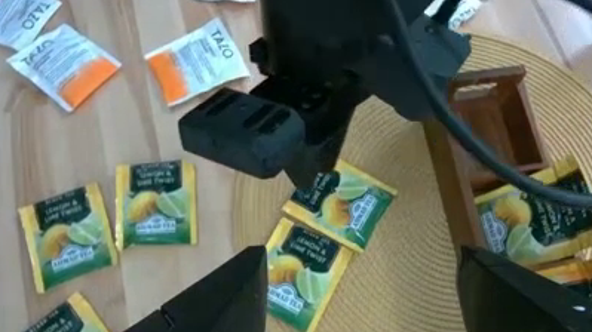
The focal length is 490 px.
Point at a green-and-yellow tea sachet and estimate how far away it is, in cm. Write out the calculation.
Position in the image: (340, 206)
Edges: (322, 232), (356, 169)
Apparent size = √((356 − 322)² + (232 − 169)²) = 72 px
Actual size ≈ 6.3 cm
Depth = focal length × actual size ÷ apparent size = 490 × 6.3 ÷ 72 = 42.9 cm
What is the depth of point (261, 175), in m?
0.219
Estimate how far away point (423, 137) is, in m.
0.438
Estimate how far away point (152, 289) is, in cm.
38.3
